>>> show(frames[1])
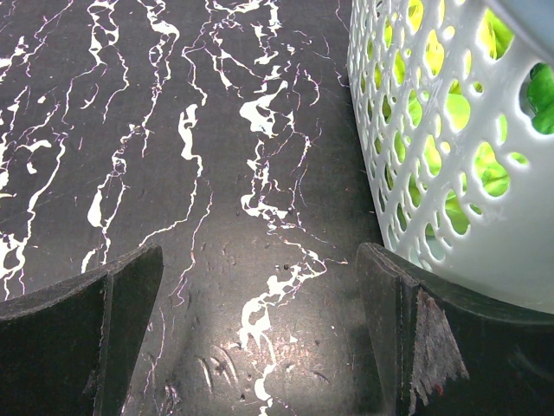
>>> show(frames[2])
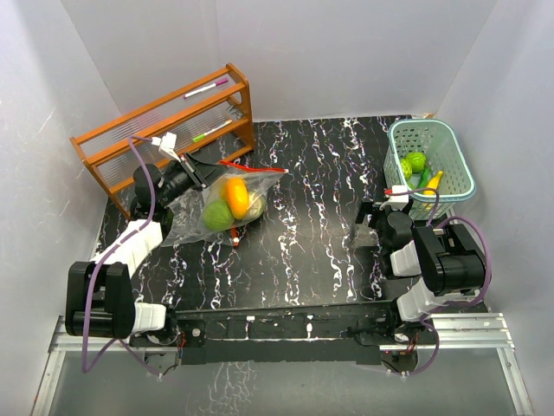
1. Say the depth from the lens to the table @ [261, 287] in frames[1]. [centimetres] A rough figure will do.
Approximately 19 cm.
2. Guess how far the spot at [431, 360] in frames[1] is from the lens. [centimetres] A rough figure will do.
The camera is 8 cm from the spot at [431, 360] in frames[1].
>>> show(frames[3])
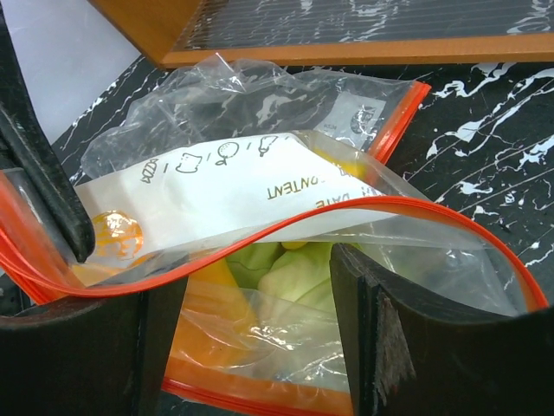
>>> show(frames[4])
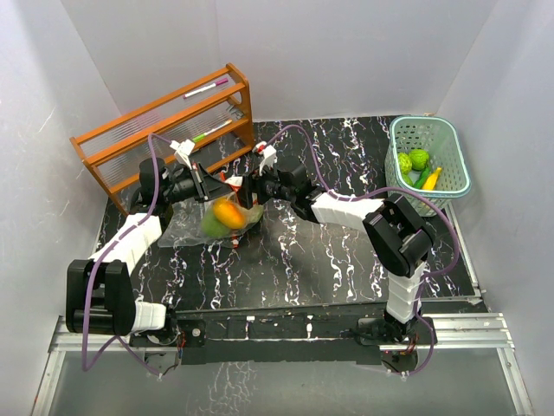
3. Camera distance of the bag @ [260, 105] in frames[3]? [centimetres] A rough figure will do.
Its depth is about 35 cm.
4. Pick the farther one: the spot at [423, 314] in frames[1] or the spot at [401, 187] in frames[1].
The spot at [401, 187] in frames[1] is deeper.
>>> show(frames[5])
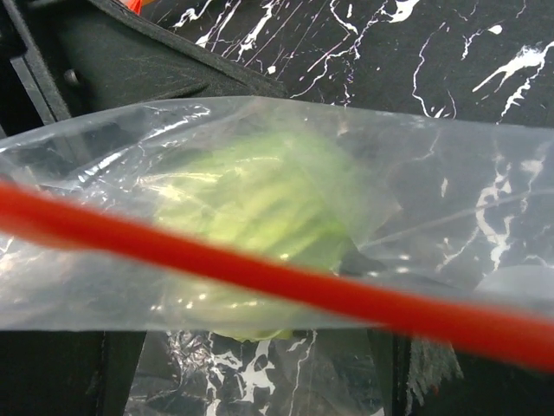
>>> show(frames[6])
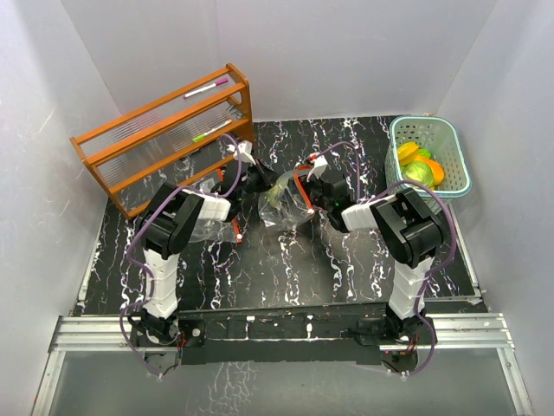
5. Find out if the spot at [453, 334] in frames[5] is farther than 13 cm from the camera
no
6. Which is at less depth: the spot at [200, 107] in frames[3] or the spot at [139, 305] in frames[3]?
The nearer one is the spot at [139, 305] in frames[3].
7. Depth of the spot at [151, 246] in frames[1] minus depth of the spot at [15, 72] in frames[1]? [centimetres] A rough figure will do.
That's about -14 cm.
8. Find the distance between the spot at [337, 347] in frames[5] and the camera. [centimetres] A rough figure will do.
That's 17 cm.
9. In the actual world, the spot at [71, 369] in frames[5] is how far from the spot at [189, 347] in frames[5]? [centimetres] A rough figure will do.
About 13 cm apart.
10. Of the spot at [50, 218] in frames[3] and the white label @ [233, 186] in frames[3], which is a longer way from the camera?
I'd go with the white label @ [233, 186] in frames[3].
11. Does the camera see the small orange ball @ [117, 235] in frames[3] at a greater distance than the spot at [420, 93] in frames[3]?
no
